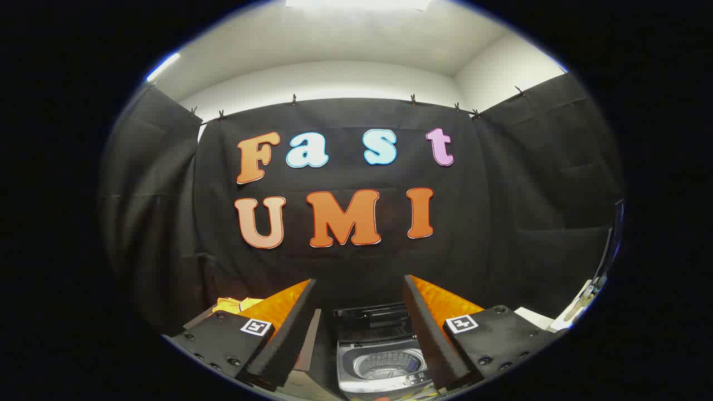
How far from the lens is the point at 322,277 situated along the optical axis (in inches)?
34.05

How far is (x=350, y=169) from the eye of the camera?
36.34 inches

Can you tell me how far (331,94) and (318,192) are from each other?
0.909 m

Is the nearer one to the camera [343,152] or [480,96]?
[343,152]

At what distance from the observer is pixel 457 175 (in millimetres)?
993

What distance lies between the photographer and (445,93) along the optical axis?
1.269 m

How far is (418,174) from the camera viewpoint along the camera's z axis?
962mm

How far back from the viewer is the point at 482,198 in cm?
100.2

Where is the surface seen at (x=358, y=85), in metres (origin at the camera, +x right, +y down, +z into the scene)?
(-0.026, -1.101, 1.147)

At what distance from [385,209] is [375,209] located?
5.3 centimetres

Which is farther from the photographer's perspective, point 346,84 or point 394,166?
point 346,84

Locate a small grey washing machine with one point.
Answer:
(382, 362)

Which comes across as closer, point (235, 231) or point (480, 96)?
point (235, 231)

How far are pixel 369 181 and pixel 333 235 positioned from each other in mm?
366

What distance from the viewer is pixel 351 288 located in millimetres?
880

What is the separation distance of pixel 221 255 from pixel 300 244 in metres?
0.542

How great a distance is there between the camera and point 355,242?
89.6cm

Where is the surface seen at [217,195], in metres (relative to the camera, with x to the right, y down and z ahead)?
(-0.861, -0.059, 0.811)
